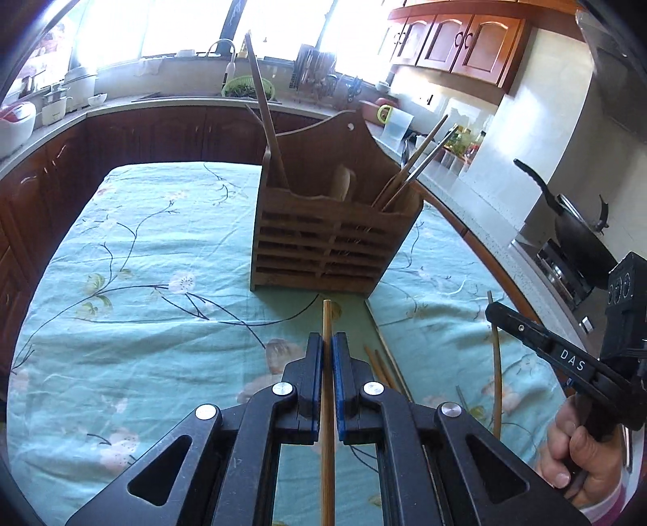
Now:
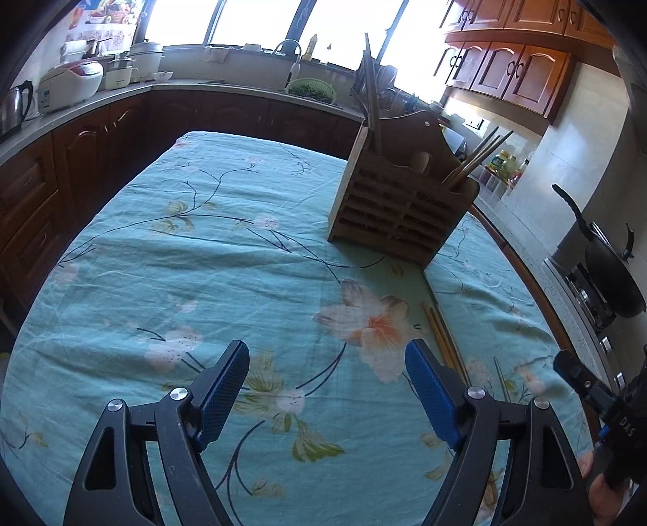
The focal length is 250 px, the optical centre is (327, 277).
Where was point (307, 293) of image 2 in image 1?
[229, 370]
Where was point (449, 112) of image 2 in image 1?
[396, 91]
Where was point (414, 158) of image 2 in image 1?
[335, 179]
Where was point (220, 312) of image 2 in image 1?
[148, 410]
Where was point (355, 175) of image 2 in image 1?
[259, 220]
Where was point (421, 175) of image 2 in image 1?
[343, 203]
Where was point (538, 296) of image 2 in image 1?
[508, 286]
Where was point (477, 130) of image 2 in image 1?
[428, 105]
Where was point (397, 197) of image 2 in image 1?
[317, 234]
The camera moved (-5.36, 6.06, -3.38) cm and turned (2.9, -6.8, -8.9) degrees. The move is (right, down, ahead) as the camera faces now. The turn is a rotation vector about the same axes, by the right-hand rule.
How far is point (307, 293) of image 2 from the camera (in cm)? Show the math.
In image 1: (229, 370)
Lens distortion: too large to triangulate
Estimated depth ≈ 22.6 cm
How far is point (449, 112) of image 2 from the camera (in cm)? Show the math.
In image 1: (396, 91)
Lens distortion: too large to triangulate
Estimated depth ≈ 154.0 cm
